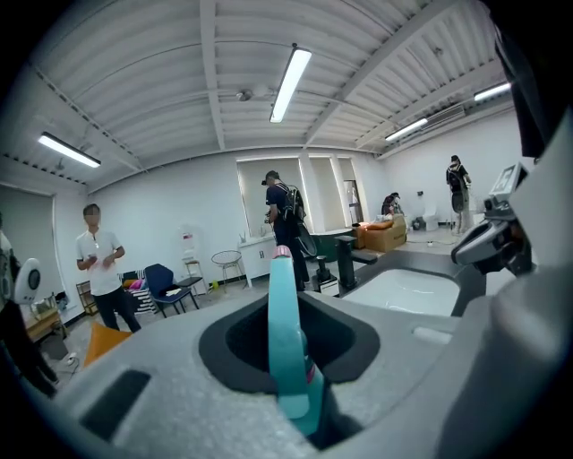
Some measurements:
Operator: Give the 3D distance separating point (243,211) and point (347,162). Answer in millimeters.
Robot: 3527 millimeters
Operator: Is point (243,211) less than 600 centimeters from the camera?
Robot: Yep
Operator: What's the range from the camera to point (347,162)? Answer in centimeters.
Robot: 388.9 centimeters
